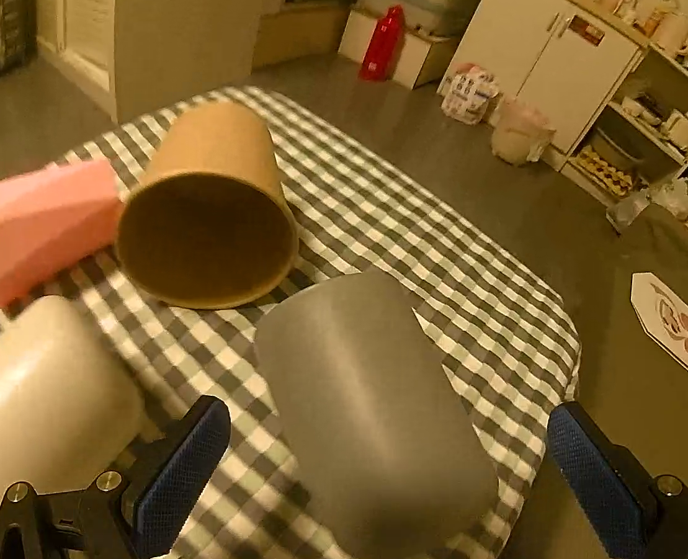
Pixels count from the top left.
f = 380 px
the point at (x=350, y=505) depth value: 112 mm.
larger camera distance the point at (x=276, y=85) or the point at (x=109, y=477): The point at (x=276, y=85).
Euclidean the point at (x=350, y=505)–the point at (x=109, y=477): 78 mm.
the point at (x=525, y=284) distance from viewpoint: 268 mm.
